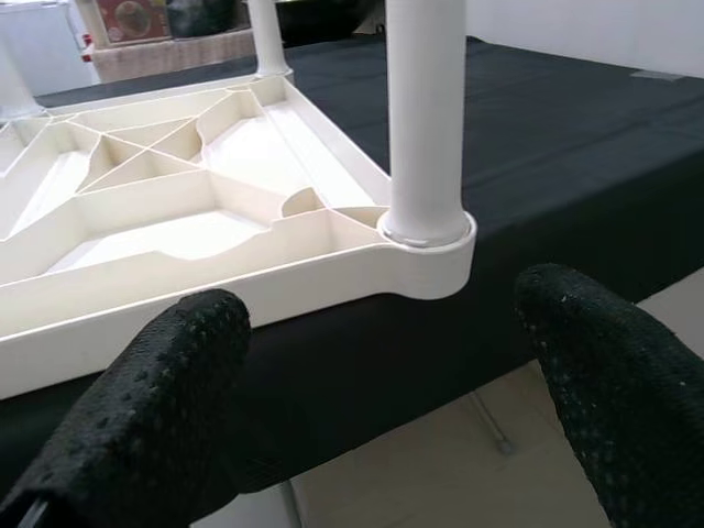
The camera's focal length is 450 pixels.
[request] Distance of the surface at (284, 221) from the lens, in m? Reply in plain English.
[reply] Looks like 0.246 m.
[request] From the camera's point of view, is the surface at (459, 377) or the surface at (608, 376) farther away? Reply in plain English.
[reply] I'd go with the surface at (459, 377).
[request] Is the surface at (138, 188) less than 0.5 m away from where the picture was taken? True or false?
[reply] True.
[request] Ranking the surface at (362, 281) and the surface at (572, 295) by distance from the camera, which comes out farther? Reply in plain English.
[reply] The surface at (362, 281) is farther.
